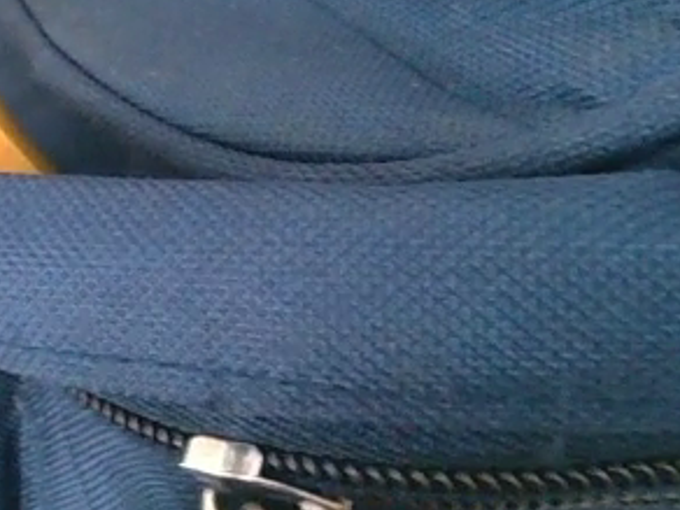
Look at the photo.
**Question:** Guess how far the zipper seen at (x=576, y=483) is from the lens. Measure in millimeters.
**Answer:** Approx. 74 millimeters.

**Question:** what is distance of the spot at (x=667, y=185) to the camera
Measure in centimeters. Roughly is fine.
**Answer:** Approx. 7 centimeters.

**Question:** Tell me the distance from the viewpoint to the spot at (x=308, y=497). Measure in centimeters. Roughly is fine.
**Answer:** Approx. 8 centimeters.

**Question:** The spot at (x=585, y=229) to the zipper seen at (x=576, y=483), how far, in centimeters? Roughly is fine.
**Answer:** Approx. 2 centimeters.

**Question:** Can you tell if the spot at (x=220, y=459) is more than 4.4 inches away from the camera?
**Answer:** No.

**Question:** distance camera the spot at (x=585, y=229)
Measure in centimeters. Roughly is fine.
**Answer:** Approx. 7 centimeters.

